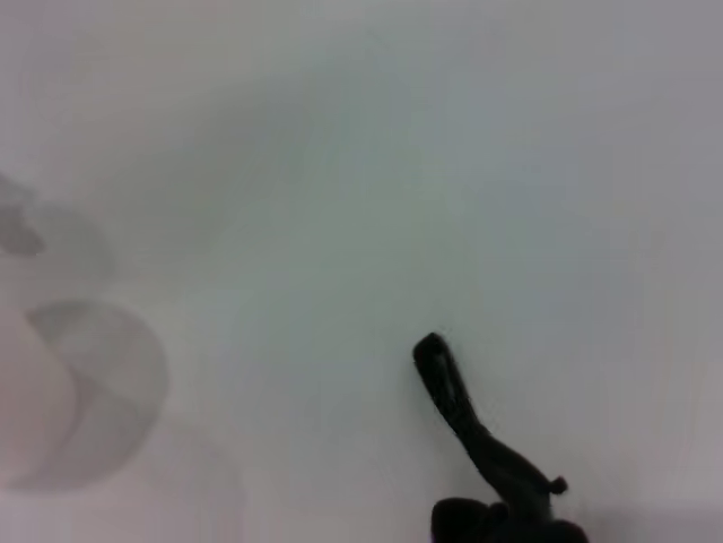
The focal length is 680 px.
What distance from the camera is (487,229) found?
0.29 meters

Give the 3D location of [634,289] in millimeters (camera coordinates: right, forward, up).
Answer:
(108, 281, -6)

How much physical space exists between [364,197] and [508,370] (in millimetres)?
96

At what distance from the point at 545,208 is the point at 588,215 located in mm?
18

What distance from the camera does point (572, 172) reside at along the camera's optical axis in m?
0.30

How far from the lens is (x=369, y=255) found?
290 millimetres

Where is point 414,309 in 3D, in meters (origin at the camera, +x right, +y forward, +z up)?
(0.019, 0.281, -0.015)

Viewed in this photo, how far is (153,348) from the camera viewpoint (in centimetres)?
27.6

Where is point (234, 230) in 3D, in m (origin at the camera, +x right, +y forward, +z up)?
(-0.058, 0.295, 0.019)

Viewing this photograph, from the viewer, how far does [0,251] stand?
0.29m

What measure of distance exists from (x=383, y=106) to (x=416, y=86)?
1.9cm

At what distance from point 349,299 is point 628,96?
159mm

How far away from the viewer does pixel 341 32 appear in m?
0.33

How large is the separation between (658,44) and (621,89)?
3.3 centimetres

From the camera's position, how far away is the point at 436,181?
0.30m

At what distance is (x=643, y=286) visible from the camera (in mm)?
281

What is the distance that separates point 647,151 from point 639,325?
0.265ft

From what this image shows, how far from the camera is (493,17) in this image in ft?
1.09
